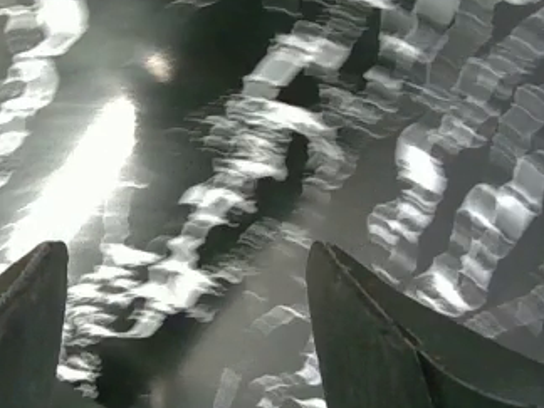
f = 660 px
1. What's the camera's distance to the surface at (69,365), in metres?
0.393 metres from the camera.
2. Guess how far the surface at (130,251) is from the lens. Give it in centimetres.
Roughly 38.2 centimetres.
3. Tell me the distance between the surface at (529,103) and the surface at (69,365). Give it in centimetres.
That's roughly 31.2 centimetres.
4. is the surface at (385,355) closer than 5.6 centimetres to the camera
nope
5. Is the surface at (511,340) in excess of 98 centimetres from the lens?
nope
